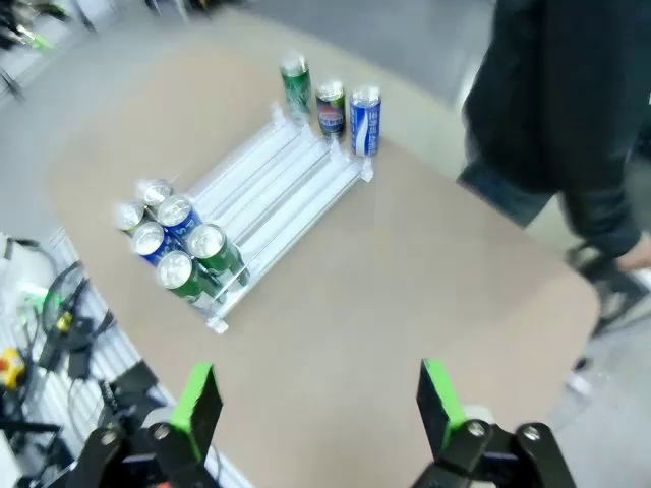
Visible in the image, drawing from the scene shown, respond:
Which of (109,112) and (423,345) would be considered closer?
(423,345)

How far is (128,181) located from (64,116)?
2.427m

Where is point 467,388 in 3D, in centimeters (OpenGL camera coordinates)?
(20.6, -19.9, -49.0)

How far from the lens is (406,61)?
6.751 ft

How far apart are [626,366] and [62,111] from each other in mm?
3993

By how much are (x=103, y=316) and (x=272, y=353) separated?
483 millimetres

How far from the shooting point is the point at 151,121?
2.557 ft

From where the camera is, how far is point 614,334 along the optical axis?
1.283 m

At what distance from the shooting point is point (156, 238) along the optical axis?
0.475 meters

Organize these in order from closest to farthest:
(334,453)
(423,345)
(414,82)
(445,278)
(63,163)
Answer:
(334,453)
(423,345)
(445,278)
(63,163)
(414,82)

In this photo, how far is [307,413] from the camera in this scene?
0.499 m

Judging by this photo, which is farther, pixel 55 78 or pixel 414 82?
pixel 55 78

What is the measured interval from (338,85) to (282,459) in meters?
0.607

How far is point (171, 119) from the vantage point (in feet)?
2.527

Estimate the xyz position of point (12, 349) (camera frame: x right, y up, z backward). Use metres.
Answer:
(-0.794, -0.246, -0.671)

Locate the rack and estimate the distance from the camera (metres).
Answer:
(276, 178), 0.662 metres

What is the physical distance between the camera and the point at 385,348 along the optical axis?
1.732 feet

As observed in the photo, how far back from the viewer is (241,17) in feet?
8.070
